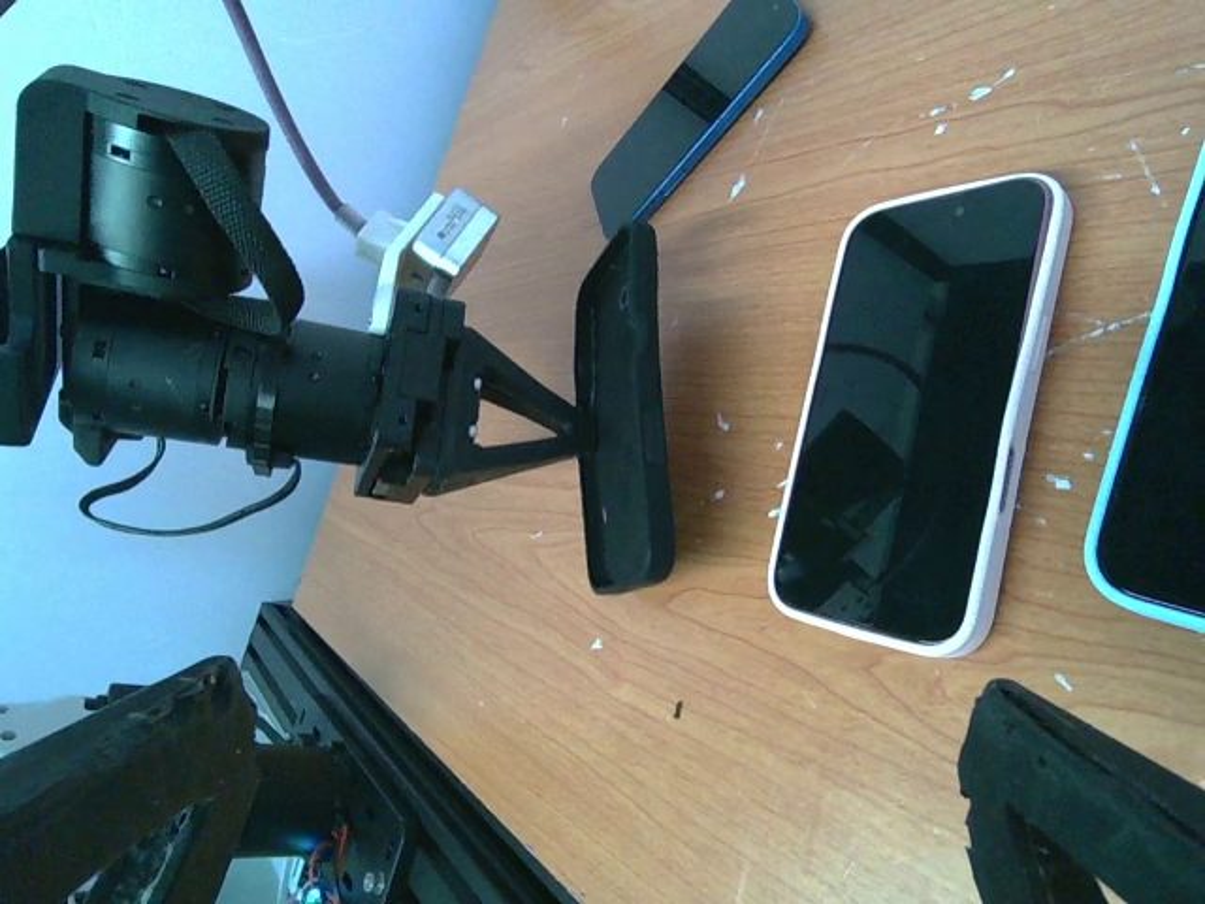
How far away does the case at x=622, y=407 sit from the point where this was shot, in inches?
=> approximately 12.2 inches
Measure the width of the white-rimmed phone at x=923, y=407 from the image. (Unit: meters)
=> approximately 0.075 meters
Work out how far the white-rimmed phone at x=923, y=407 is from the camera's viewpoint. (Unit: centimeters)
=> approximately 22.9 centimeters
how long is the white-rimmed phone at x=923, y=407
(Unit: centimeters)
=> approximately 15.0 centimeters
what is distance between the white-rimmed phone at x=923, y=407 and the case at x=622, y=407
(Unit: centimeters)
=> approximately 12.2 centimeters
